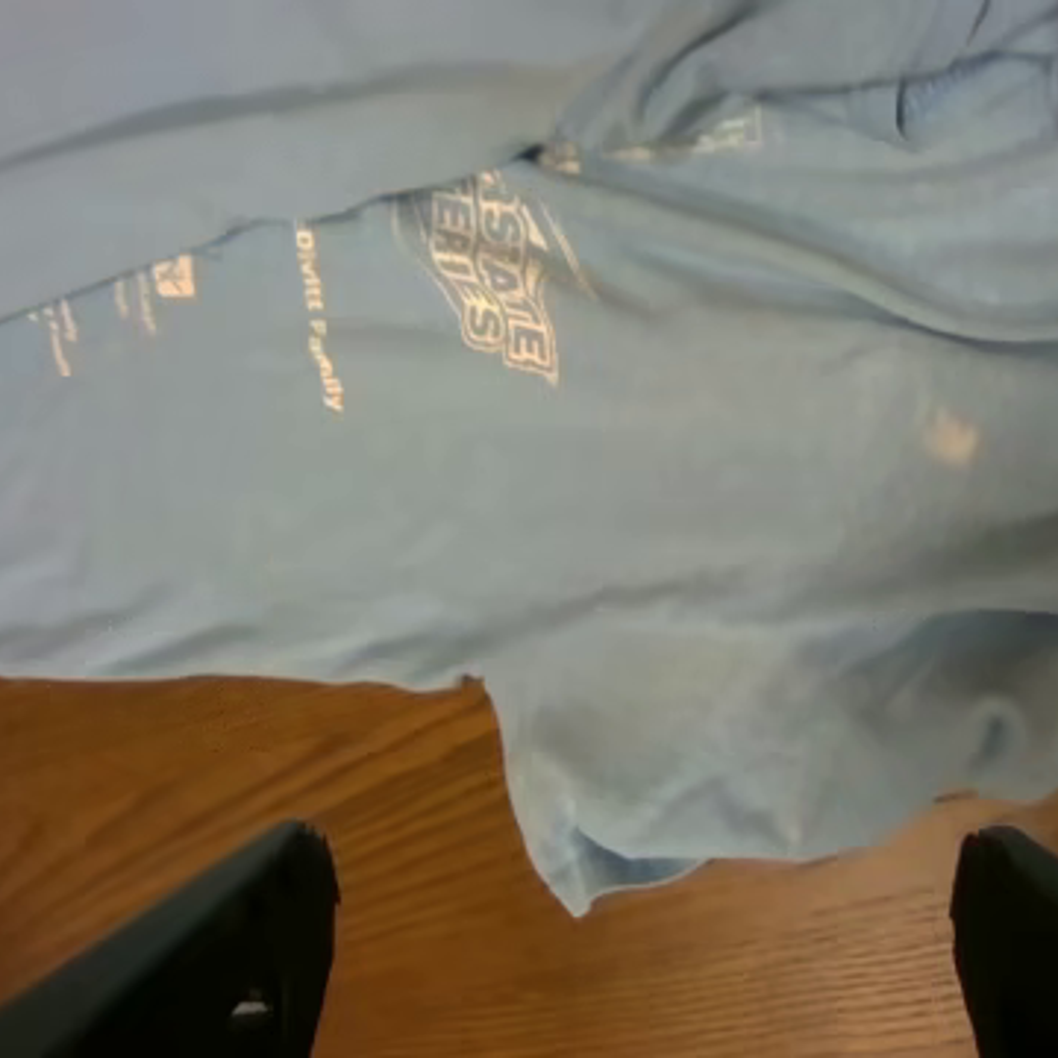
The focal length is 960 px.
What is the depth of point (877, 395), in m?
0.27
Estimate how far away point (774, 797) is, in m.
0.30
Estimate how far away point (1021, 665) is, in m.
0.27
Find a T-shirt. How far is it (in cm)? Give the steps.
Position in the image: (789, 430)
Edges: (537, 154), (726, 855)
Size in the image = sqrt((726 - 537)**2 + (855 - 154)**2) = 726 px
Physical size ~ 22.7 cm
Depth = focal length * physical size / size in the image = 960 * 22.7 / 726 = 30.0 cm
